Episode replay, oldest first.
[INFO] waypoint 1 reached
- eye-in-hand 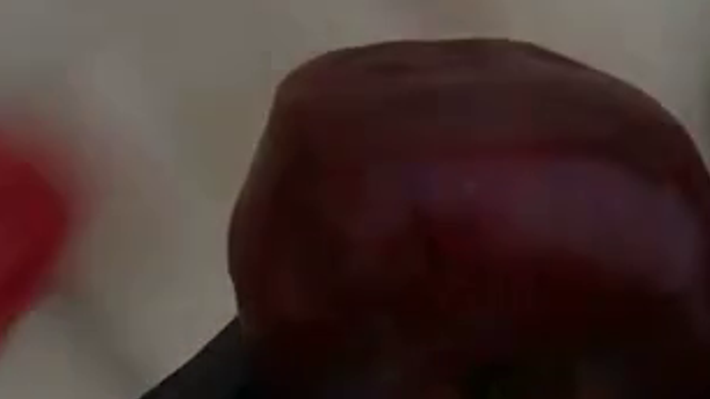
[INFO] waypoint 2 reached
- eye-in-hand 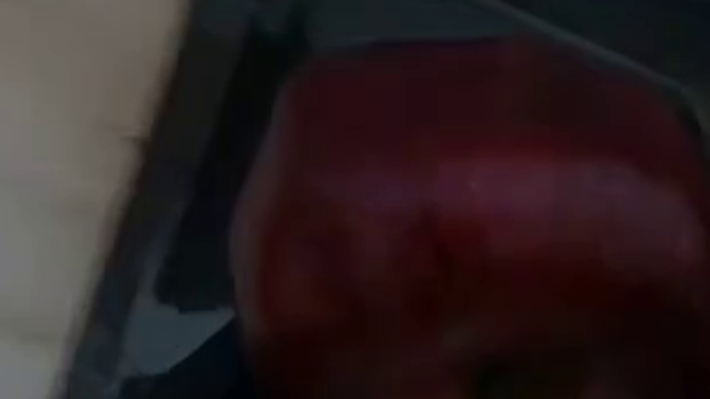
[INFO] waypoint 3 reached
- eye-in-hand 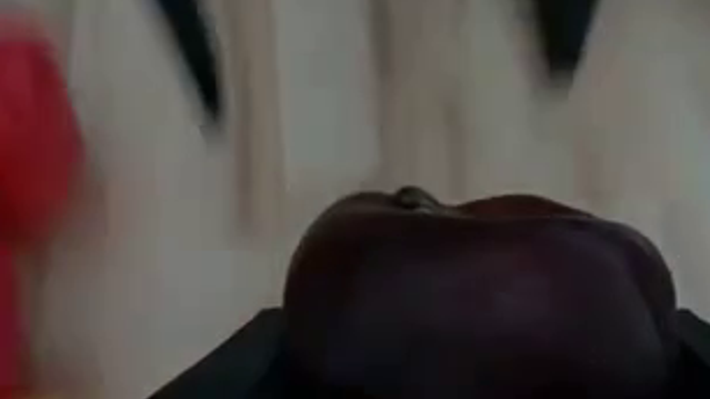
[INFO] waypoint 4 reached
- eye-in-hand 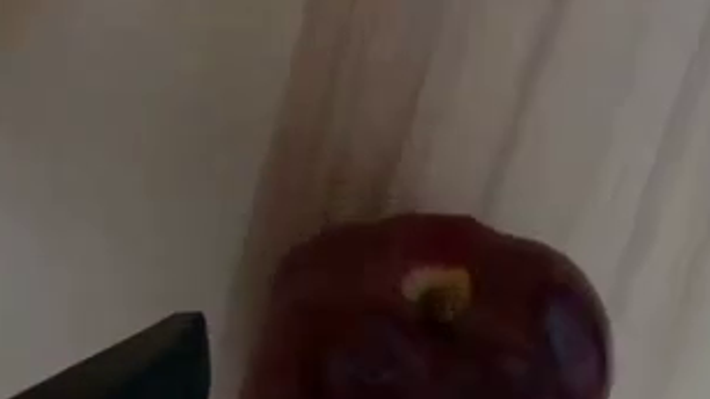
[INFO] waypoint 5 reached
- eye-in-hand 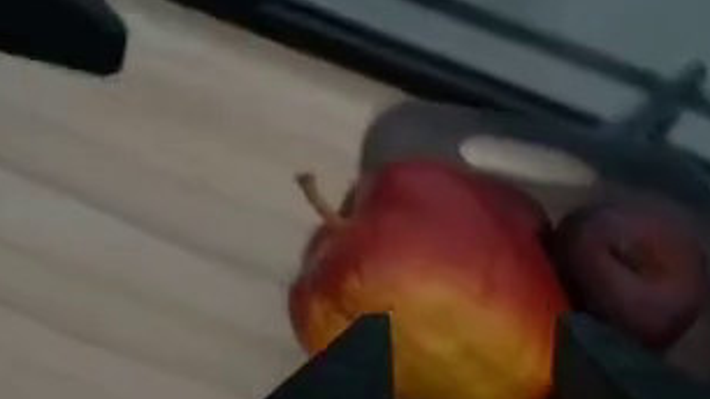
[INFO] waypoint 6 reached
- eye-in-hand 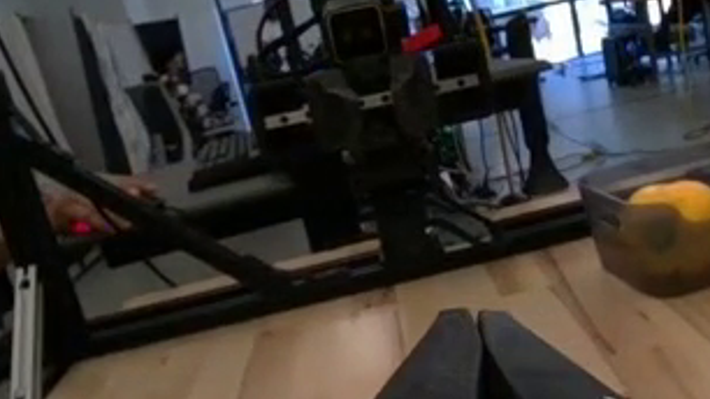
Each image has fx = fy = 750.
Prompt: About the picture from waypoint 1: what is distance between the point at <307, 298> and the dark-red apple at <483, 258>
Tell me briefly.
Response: Just about 0.017 m.

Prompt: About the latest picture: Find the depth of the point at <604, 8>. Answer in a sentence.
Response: It's roughly 5.322 m from the lens.

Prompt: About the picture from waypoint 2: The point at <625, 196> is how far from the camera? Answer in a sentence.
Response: The depth is 0.070 m.

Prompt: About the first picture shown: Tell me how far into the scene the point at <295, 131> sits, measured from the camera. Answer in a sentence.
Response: I'd estimate 0.076 m.

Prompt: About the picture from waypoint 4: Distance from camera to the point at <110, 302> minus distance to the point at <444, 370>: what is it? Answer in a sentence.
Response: It's 0.042 m farther away.

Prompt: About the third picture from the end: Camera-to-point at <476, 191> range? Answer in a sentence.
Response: The point at <476, 191> sits about 0.165 m away.

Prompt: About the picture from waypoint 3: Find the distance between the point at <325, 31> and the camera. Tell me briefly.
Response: Maybe 0.370 m.

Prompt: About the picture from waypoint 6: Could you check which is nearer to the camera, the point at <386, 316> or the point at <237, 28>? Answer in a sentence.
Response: The point at <386, 316> is in front.

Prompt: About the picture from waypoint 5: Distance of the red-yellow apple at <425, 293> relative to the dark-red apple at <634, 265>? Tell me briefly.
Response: 0.101 m or so.

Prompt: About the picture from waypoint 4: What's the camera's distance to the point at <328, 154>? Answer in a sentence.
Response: The camera is 0.158 m from the point at <328, 154>.

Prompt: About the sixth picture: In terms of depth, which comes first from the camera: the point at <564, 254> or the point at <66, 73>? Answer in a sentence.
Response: The point at <564, 254> is nearer the lens.

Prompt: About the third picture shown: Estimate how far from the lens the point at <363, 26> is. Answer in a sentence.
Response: The point at <363, 26> sits about 0.372 m away.

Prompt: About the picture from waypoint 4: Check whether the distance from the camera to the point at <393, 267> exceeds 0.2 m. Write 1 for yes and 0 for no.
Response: 0

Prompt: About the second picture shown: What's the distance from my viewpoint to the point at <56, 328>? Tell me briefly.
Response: Depth: 0.171 m.

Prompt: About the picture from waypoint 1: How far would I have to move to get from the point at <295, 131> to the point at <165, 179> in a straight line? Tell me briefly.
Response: Around 0.153 m.

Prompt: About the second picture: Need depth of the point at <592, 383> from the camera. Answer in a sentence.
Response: The point at <592, 383> sits about 0.074 m away.

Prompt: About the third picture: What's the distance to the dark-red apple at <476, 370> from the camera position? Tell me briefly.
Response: Around 0.080 m.

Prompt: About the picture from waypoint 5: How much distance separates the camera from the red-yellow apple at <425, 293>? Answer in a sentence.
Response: The depth is 0.205 m.

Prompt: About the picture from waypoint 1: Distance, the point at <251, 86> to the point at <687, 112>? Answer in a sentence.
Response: My estimate is 0.139 m.

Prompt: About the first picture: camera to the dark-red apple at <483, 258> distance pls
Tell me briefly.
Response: 0.068 m.

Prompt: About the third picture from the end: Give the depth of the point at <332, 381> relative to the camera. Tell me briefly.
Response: Roughly 0.120 m.

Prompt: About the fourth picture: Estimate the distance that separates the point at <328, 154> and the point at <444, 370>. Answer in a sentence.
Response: My estimate is 0.057 m.

